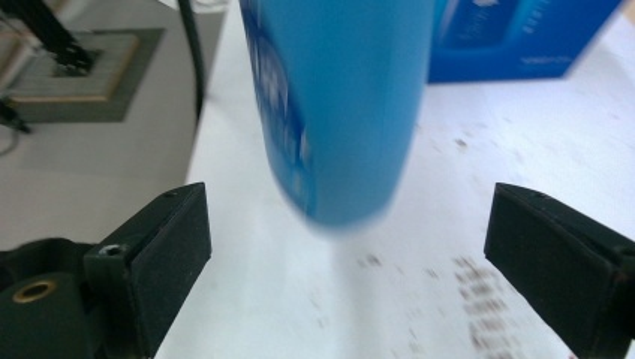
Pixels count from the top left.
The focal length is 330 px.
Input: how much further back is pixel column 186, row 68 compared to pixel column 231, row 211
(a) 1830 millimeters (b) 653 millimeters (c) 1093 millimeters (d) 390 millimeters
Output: c
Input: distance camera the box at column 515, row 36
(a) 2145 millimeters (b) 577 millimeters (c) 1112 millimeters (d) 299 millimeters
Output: d
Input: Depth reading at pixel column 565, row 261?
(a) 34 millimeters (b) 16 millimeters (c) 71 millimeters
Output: c
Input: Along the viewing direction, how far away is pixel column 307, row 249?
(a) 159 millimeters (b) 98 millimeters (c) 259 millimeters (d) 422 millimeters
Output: c
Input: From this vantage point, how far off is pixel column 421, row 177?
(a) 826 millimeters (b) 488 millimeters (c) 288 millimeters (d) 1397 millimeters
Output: c
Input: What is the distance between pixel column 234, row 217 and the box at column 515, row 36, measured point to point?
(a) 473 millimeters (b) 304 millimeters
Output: b
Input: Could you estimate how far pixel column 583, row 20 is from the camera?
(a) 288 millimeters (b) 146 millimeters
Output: a
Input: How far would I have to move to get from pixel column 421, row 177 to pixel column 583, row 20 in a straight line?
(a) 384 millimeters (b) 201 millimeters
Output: b
